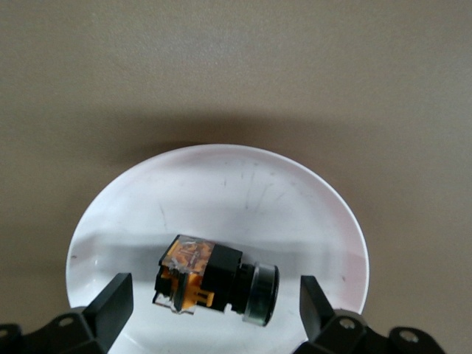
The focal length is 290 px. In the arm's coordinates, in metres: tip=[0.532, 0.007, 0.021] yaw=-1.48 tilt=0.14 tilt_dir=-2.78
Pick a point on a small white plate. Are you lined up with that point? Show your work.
Small white plate: at (246, 198)
Where the gripper would land: (219, 282)
Gap right in the picture ≈ 0.018 m
Gap up in the picture ≈ 0.043 m
Picture right, in the arm's axes = (cos(yaw), sin(yaw)) = (cos(-1.48), sin(-1.48)) = (0.091, -0.996)
Picture up, in the arm's axes = (-sin(yaw), cos(yaw)) = (0.996, 0.091)
Move = gap right × picture right + gap up × picture up = 0.018 × (0.091, -0.996) + 0.043 × (0.996, 0.091) = (0.044, -0.014) m
New position = tip + move = (0.532, 0.007) + (0.044, -0.014) = (0.576, -0.007) m
Distance to move = √(0.044² + (-0.014)²) = 0.046 m
Lined up (within 0.02 m)? 0.046 ≥ 0.02, so no
